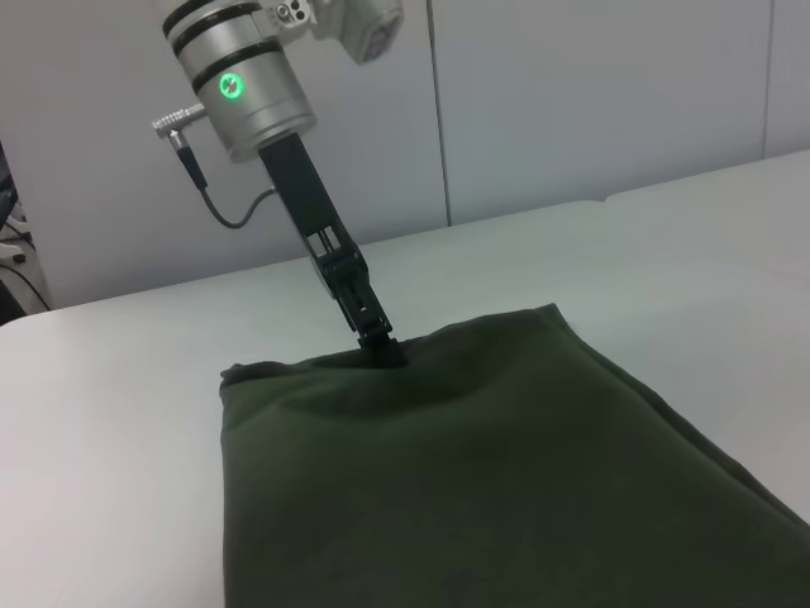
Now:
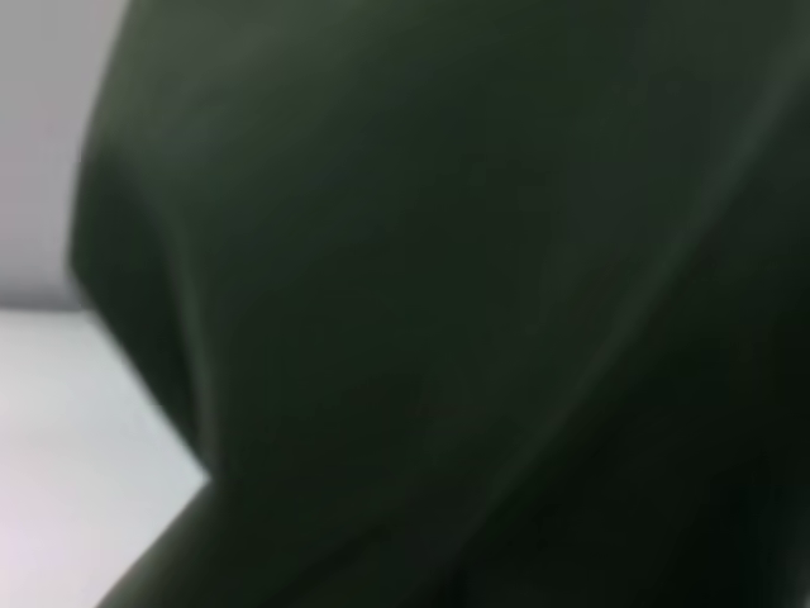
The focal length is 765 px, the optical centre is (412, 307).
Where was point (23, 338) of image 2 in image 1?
[160, 322]
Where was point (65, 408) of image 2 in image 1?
[198, 375]
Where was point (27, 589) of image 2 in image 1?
[184, 524]
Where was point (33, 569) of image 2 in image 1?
[187, 508]
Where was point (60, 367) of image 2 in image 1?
[191, 341]
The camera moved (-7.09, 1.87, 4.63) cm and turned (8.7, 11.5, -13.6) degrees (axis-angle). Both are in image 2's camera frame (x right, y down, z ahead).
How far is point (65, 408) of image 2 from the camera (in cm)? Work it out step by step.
Match in image 1: (198, 375)
Lens distortion: small
Corrected for the turn = (198, 375) rotated by (-8.7, -11.5, 13.6) degrees = (-12, 427)
Disparity in x = -12 − 65 = -77 px
Pixels from centre = -12 − 412 = -424 px
Depth = (focal length × move right − pixels from centre × move ahead) ÷ disparity = (765 × (-7.09) − (-424) × 4.63) ÷ (-77) = (-5423.85 − (-1963.12)) ÷ (-77) = -3460.73 ÷ (-77) = 44.9 cm
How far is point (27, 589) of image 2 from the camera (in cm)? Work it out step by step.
Match in image 1: (184, 524)
Lens distortion: small
Corrected for the turn = (184, 524) rotated by (-8.7, -11.5, 13.6) degrees = (-83, 593)
Disparity in x = -83 − 27 = -110 px
Pixels from centre = -83 − 412 = -495 px
Depth = (focal length × move right − pixels from centre × move ahead) ÷ disparity = (765 × (-7.09) − (-495) × 4.63) ÷ (-110) = (-5423.85 − (-2291.85)) ÷ (-110) = -3132 ÷ (-110) = 28.5 cm
